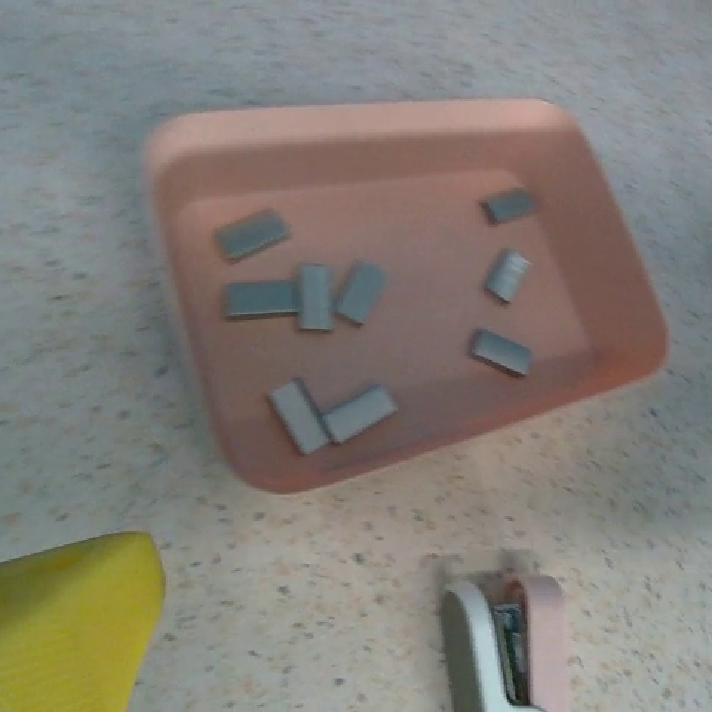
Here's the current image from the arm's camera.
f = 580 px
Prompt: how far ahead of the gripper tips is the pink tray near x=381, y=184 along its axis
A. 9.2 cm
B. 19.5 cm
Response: B. 19.5 cm

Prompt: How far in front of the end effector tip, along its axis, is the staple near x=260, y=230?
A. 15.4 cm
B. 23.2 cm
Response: A. 15.4 cm

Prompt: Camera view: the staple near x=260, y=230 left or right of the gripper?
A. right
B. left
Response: B. left

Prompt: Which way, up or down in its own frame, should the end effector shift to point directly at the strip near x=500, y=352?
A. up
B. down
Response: B. down

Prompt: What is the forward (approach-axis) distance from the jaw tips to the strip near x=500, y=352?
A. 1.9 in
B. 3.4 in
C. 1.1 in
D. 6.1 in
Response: D. 6.1 in

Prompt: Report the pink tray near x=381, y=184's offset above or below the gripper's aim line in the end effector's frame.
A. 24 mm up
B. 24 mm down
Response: A. 24 mm up

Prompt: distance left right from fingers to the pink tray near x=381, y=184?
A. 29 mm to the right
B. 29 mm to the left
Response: B. 29 mm to the left

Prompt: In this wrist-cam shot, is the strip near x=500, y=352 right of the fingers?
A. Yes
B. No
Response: A. Yes

